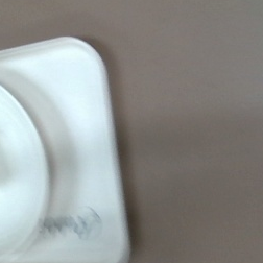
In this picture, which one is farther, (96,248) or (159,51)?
(96,248)

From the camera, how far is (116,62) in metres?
0.363

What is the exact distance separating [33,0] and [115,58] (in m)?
0.095

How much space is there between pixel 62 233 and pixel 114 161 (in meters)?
0.092

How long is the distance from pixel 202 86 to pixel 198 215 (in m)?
0.111

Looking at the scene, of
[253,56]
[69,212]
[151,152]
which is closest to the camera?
[253,56]

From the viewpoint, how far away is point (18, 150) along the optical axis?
0.394 m

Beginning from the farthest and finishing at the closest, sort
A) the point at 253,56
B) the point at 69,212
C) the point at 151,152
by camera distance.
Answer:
the point at 69,212
the point at 151,152
the point at 253,56

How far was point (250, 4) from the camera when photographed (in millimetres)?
328

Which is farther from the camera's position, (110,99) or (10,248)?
(10,248)

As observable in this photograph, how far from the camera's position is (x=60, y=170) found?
383 mm

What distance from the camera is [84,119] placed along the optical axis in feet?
1.216

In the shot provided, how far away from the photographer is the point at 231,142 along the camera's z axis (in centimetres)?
34.0

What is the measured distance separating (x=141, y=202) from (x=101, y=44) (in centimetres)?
14.6

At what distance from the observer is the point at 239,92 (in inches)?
13.20

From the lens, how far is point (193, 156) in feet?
1.148

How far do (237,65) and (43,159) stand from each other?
0.193 metres

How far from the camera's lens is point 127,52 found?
359 millimetres

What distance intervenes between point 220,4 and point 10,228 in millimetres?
286

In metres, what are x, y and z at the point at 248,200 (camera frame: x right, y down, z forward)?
(0.099, 0.058, 0.339)

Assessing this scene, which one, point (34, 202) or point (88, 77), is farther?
point (34, 202)

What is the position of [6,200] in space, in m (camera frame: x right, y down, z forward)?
(-0.127, 0.071, 0.402)

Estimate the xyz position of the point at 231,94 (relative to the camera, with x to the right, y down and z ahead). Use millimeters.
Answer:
(81, -29, 337)
